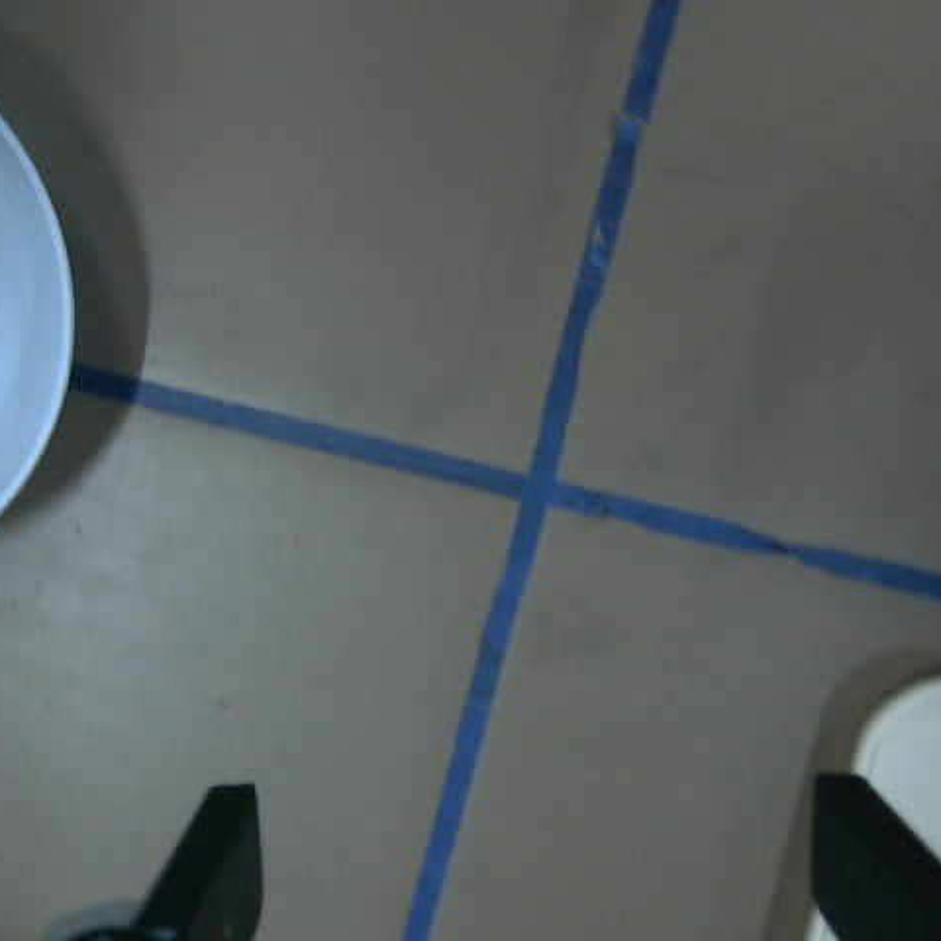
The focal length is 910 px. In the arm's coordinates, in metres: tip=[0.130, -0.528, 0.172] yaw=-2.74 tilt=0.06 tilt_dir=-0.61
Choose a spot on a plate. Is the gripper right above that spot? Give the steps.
Plate: at (2, 312)
Where the gripper would land: (513, 599)
Offset right in the picture ≈ -0.180 m
Offset up in the picture ≈ 0.108 m
Picture right, in the arm's axes = (cos(yaw), sin(yaw)) = (cos(-2.74), sin(-2.74)) = (-0.920, -0.391)
Picture up, in the arm's axes = (-sin(yaw), cos(yaw)) = (0.391, -0.920)
Move = offset right × picture right + offset up × picture up = -0.180 × (-0.920, -0.391) + 0.108 × (0.391, -0.920) = (0.208, -0.029) m
Goal = tip + move = (0.130, -0.528) + (0.208, -0.029) = (0.338, -0.557) m
Length of the move = √(0.208² + (-0.029)²) = 0.210 m
Lined up (within 0.02 m)? 0.210 ≥ 0.02, so no
